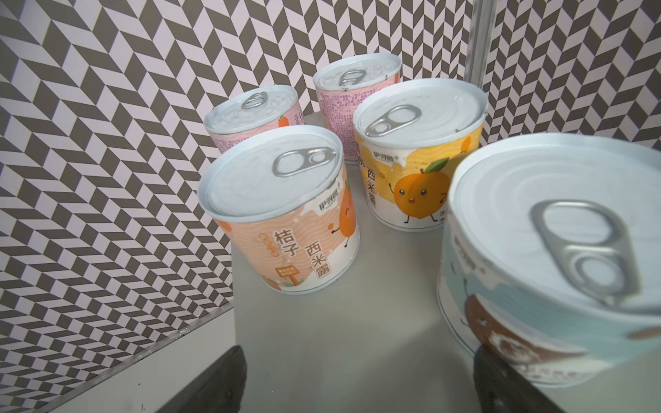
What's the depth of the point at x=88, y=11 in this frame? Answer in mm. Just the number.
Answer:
262
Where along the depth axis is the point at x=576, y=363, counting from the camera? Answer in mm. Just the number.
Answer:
70
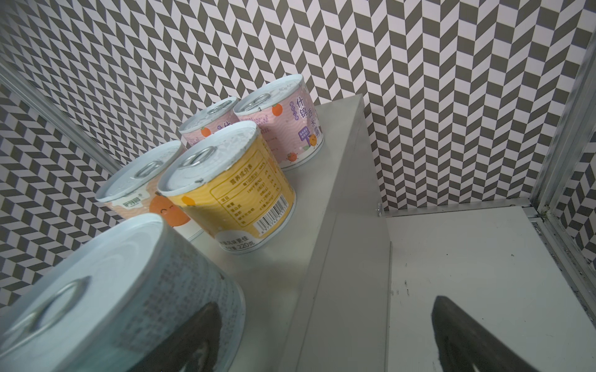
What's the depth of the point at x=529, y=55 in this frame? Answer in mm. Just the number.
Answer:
319
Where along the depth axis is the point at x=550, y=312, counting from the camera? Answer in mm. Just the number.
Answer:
333
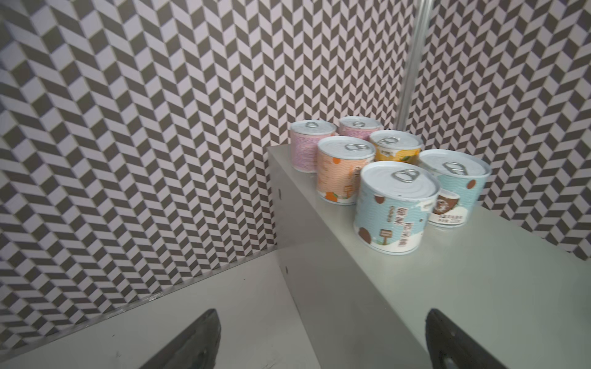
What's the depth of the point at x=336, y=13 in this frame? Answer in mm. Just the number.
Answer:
500
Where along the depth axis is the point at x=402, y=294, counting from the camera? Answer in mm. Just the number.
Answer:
174
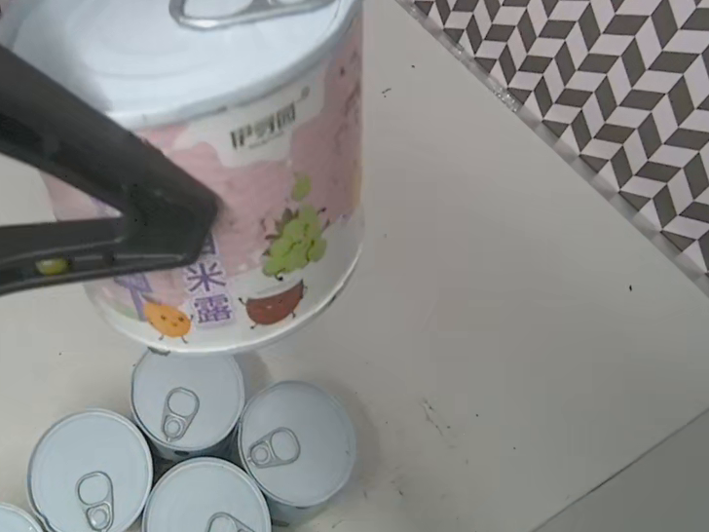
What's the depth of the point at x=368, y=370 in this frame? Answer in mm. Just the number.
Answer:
515
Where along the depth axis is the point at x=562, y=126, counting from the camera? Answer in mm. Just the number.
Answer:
724
